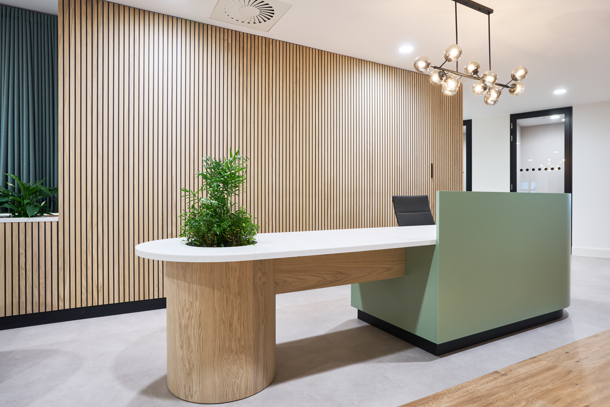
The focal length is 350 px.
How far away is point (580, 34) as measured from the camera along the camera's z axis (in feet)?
12.7

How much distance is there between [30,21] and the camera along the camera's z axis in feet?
11.7

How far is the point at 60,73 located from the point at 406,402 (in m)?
3.66

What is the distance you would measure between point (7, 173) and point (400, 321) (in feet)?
12.3

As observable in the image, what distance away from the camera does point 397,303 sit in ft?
8.60

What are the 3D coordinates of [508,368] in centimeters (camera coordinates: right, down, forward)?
(112, 91, 195)

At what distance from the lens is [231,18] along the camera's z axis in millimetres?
3565

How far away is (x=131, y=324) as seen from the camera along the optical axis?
303cm

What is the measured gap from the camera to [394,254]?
2483mm

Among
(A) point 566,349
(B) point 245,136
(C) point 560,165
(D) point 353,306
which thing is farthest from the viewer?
(C) point 560,165

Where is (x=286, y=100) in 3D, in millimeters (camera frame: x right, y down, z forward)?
(-219, -1218, 4194)

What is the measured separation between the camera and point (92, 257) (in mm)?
3232

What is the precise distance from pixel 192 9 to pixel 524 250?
3.60m

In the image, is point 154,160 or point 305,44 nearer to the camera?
point 154,160

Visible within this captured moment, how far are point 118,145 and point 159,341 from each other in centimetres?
184

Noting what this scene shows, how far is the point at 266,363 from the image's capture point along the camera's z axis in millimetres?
1949

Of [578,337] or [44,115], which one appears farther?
[44,115]

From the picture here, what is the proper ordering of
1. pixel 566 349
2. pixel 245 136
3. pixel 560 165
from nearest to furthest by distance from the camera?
pixel 566 349
pixel 245 136
pixel 560 165

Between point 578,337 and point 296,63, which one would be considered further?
point 296,63

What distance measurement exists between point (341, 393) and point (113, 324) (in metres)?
2.15

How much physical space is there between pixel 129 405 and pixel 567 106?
28.2ft

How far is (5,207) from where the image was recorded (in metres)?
3.11

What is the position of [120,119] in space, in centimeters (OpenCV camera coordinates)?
(-174, -79, 334)
